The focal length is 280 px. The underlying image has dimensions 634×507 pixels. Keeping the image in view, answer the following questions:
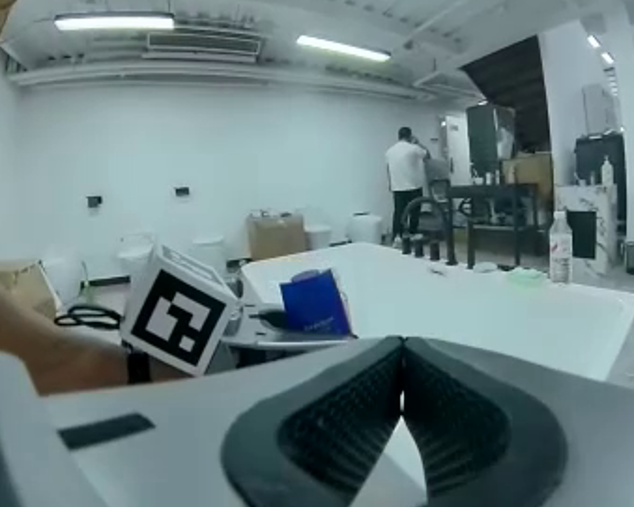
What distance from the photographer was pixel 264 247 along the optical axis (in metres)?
3.452

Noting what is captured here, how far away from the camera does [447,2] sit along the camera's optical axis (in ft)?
6.608

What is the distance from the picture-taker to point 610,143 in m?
1.615

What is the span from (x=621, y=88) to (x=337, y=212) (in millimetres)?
3976

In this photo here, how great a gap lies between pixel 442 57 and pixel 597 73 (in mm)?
2674

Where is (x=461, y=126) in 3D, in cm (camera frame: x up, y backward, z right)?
(241.7, -453.4, 265.6)

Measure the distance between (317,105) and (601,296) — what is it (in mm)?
4329

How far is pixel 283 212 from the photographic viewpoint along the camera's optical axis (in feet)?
13.747

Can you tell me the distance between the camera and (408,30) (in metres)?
2.525

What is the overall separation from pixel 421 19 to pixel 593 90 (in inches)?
100.75

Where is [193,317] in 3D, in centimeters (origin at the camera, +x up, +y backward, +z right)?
(-4.5, -20.3, -8.6)

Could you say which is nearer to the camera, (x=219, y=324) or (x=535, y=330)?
(x=219, y=324)

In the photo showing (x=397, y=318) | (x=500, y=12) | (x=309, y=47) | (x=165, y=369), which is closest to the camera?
(x=165, y=369)

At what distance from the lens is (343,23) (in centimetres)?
243.0

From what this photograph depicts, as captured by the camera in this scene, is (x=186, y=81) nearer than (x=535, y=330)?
No

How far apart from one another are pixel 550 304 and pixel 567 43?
13.020 feet

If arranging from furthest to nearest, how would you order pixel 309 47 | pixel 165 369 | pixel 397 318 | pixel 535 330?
1. pixel 309 47
2. pixel 397 318
3. pixel 535 330
4. pixel 165 369

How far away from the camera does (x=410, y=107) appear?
4.482m

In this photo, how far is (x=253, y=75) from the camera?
11.059ft

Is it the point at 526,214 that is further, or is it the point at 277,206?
the point at 277,206

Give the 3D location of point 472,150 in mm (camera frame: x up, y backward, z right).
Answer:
(1399, -3298, 2083)

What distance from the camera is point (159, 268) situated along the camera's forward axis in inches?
7.65

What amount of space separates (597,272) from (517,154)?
6.832 feet
